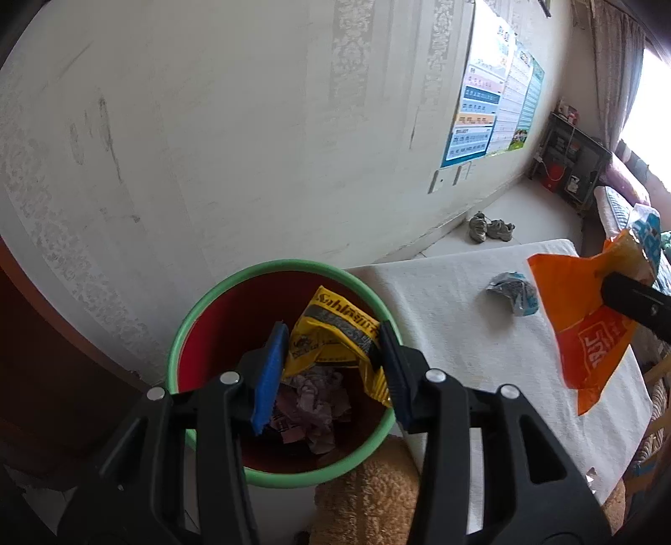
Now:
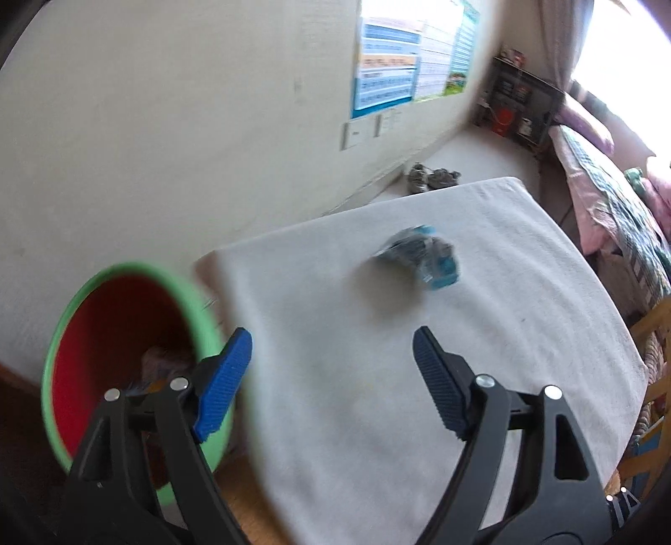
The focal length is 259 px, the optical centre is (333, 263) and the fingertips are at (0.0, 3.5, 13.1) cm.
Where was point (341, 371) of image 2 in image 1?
[471, 363]
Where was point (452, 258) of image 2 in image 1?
[535, 297]
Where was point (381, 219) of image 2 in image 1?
[485, 263]
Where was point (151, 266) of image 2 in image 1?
[329, 266]
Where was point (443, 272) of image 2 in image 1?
[529, 305]
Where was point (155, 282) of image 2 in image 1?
[336, 279]
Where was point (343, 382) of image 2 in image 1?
[472, 370]
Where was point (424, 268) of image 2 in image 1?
[518, 302]
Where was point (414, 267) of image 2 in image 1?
[511, 300]
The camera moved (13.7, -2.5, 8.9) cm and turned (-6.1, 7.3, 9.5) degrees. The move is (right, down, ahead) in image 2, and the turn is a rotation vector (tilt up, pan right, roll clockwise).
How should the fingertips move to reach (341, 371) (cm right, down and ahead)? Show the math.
In image 1: (471, 363)
Lens distortion: too large to triangulate
Estimated depth: about 19.8 cm
Right of the camera: about 0.6 cm
Down from the camera: about 8.8 cm
Offset = (right, down, depth) - fingertips = (0.6, 8.8, 19.8) - (0.0, 3.5, 13.1) = (0.6, 5.3, 6.7) cm
Is that point where the fingertips would close? no
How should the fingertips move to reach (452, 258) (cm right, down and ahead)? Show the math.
In image 1: (535, 297)
Lens distortion: too large to triangulate
Estimated depth: about 23.1 cm
Right of the camera: about 11.5 cm
Down from the camera: about -0.5 cm
Offset = (right, down, depth) - fingertips = (11.5, -0.5, 23.1) - (0.0, 3.5, 13.1) = (11.5, -4.0, 10.0) cm
Is that point where the fingertips would close? no
